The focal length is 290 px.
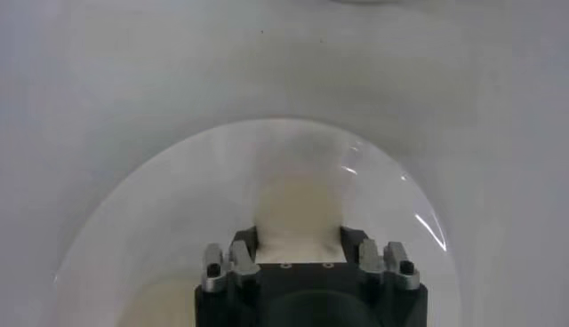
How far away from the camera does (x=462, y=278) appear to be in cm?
28.5

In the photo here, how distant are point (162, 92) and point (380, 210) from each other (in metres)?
0.196

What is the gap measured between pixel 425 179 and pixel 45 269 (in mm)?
313

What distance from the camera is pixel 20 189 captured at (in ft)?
0.653

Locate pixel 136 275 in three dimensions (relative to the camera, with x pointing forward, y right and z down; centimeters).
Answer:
(20.8, -10.8, 7.7)

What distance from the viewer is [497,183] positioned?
295 millimetres

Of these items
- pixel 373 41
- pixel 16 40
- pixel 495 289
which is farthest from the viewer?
pixel 495 289

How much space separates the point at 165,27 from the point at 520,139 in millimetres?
354

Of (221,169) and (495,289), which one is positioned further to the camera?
(495,289)

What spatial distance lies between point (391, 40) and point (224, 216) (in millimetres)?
215

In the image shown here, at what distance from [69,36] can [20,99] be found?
0.055 m

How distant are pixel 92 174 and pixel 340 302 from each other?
0.626ft

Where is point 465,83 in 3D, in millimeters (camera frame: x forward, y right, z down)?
(286, 176, -84)

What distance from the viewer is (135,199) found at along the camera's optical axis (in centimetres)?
20.3

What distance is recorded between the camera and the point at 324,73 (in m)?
0.252

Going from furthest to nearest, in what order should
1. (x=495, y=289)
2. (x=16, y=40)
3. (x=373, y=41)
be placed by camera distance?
(x=495, y=289), (x=373, y=41), (x=16, y=40)

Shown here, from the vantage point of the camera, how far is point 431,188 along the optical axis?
0.276 metres

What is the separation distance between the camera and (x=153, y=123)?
22.0 cm

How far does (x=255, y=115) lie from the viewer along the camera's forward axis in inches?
9.36

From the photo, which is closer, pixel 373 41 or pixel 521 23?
pixel 373 41

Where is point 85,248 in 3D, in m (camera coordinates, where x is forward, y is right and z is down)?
(0.197, -0.136, 0.054)

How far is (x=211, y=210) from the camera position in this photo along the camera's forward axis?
0.712 ft
